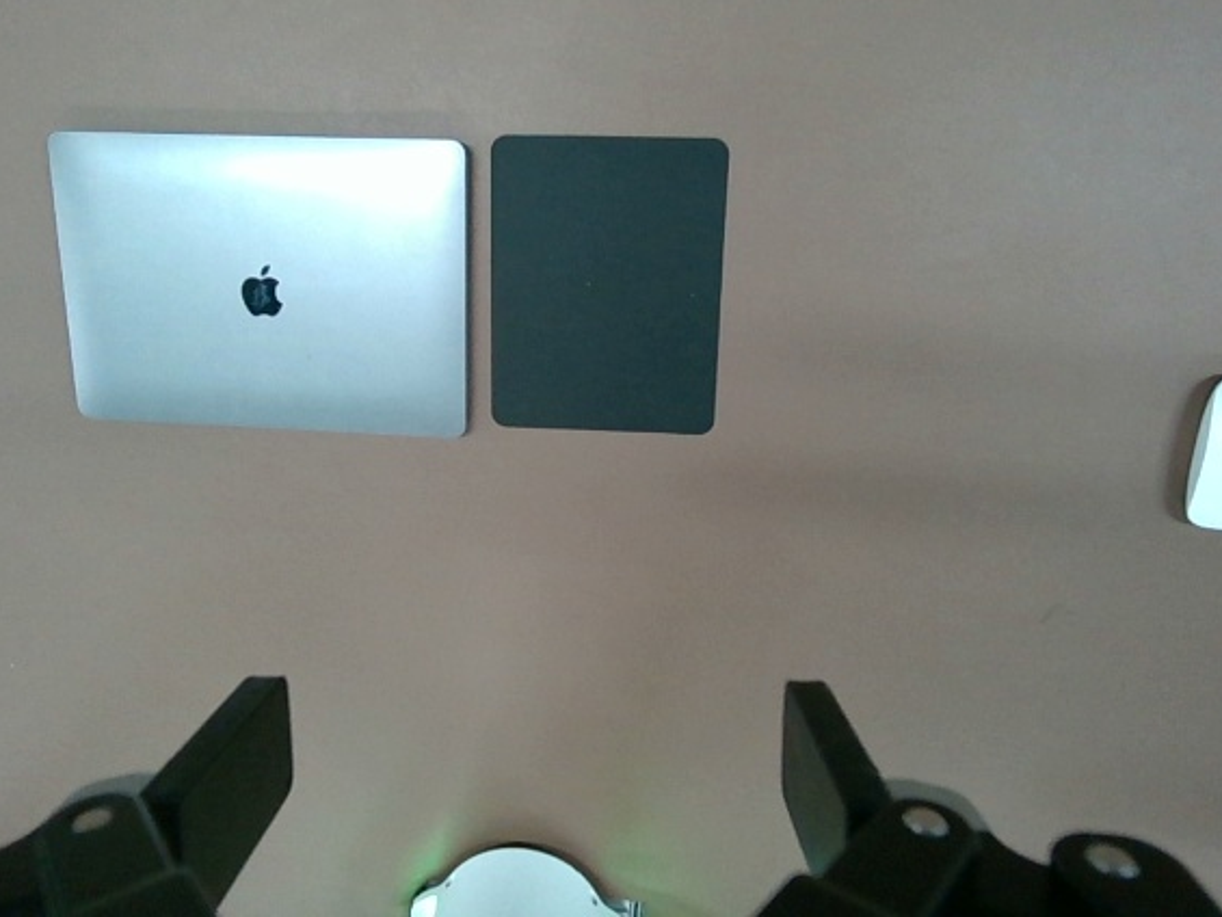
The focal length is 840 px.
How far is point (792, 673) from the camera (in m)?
0.656
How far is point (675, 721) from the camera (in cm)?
67.2
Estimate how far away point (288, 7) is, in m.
0.568
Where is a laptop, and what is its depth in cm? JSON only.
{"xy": [258, 280], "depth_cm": 60.4}
